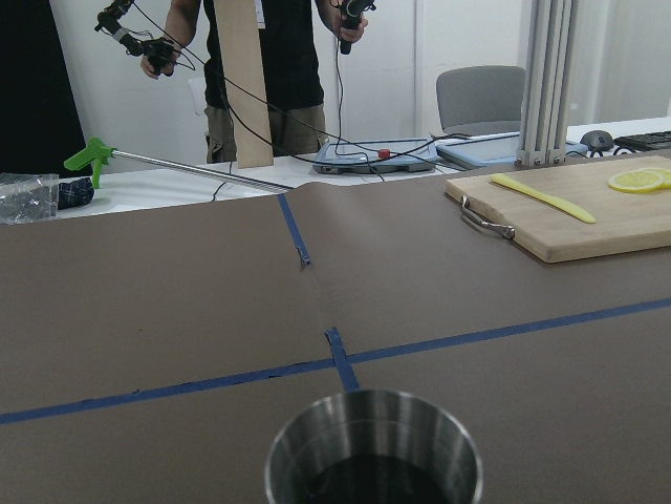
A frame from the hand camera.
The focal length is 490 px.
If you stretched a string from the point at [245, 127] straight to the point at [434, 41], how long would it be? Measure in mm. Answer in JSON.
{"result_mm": 1717}

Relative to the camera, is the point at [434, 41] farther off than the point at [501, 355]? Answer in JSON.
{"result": true}

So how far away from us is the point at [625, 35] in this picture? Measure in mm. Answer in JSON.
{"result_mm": 2376}

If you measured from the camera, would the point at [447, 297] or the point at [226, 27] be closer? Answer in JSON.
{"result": "point at [447, 297]"}

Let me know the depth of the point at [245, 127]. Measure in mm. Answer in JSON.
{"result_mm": 1223}

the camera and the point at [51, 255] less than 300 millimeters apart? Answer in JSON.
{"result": false}

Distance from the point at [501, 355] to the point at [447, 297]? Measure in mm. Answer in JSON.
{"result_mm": 83}

